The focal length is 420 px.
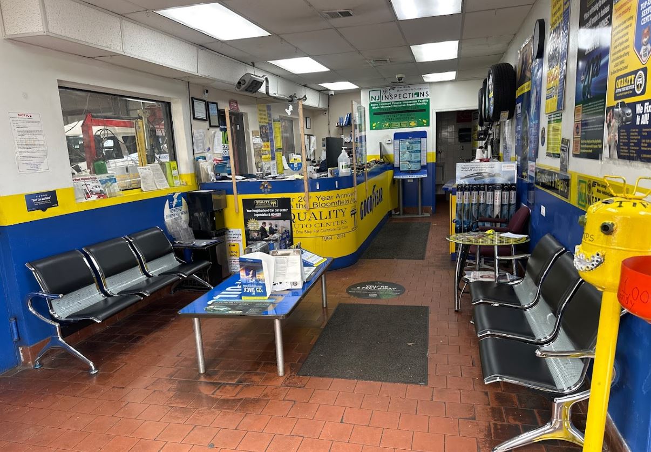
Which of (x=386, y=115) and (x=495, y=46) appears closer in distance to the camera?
(x=495, y=46)

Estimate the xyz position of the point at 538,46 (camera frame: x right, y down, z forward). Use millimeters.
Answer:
(2058, -1725, 4078)

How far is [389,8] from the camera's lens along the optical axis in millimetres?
4355

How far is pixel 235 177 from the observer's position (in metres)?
5.59

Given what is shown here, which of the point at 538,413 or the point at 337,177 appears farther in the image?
the point at 337,177

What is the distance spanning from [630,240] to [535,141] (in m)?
3.15

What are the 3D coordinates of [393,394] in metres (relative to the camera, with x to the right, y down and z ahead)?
(0.45, 1.13, 2.84)

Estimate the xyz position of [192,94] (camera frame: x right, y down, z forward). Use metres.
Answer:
(-1.81, -1.79, 5.79)

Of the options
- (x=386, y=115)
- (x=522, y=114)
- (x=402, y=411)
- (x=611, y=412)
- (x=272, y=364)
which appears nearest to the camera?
(x=611, y=412)

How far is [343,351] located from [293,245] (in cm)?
221

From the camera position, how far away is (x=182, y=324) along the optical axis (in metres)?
4.22

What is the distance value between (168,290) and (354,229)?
2.53 m

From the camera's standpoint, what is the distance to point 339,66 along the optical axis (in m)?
7.11

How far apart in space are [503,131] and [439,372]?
473 cm

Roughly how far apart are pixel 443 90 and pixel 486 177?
4.91 meters

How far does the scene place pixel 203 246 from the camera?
16.2 feet

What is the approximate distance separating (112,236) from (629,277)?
4414mm

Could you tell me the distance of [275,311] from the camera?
2.99 metres

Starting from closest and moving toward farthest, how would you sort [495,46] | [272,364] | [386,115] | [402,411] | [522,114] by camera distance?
[402,411]
[272,364]
[522,114]
[495,46]
[386,115]

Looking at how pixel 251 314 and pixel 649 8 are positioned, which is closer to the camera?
pixel 649 8

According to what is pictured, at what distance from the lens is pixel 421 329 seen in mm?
3785

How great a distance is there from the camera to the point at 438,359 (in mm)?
3260

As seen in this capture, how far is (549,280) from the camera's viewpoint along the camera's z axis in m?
2.91
